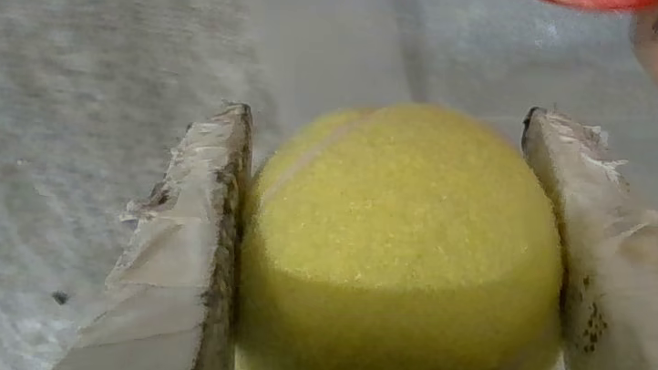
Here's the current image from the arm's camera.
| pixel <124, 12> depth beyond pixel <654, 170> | 0.046 meters. |
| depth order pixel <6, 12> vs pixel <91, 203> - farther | Pixel <91, 203>. |
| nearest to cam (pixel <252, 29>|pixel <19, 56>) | Pixel <252, 29>. |
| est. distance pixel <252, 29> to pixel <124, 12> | 0.063 meters. |
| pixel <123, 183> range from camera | 0.324 meters. |
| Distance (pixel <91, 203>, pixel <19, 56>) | 0.094 meters. |
